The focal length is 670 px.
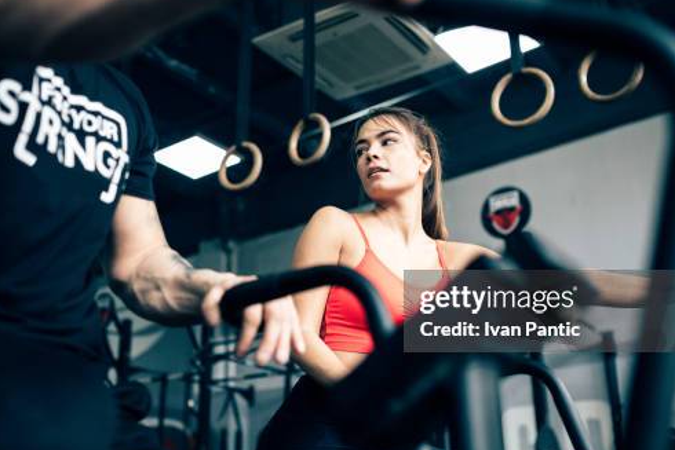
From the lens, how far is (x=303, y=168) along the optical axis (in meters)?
6.23

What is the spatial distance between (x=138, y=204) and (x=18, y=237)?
1.29 ft

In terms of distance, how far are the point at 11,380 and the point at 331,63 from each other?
3.65 metres

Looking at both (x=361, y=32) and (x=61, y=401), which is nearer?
(x=61, y=401)

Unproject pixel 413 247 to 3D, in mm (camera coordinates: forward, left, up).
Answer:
(1944, -220, -63)

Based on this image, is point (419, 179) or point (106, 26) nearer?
point (106, 26)

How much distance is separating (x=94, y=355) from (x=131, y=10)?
647 millimetres

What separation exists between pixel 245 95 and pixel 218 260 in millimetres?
4041

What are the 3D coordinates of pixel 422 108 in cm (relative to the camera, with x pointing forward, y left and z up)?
(548, -69, 95)

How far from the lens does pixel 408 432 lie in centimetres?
55

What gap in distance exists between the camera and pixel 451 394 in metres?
0.60

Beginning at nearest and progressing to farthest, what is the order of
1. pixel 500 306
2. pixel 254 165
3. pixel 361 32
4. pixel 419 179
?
pixel 500 306
pixel 419 179
pixel 254 165
pixel 361 32

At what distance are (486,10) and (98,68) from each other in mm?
905

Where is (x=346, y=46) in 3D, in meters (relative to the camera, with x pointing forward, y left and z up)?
(4.03, -0.05, 1.07)

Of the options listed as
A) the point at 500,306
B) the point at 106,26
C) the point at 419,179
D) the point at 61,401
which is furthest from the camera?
the point at 419,179

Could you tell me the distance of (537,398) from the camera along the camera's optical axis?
3823mm

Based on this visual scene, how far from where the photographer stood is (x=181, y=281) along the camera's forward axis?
1.11m

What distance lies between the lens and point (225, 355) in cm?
482

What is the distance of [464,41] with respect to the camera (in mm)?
3978

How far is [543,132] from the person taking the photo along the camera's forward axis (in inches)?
198

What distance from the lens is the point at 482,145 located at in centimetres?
529

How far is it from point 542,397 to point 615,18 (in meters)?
3.61

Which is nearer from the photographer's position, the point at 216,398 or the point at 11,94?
the point at 11,94
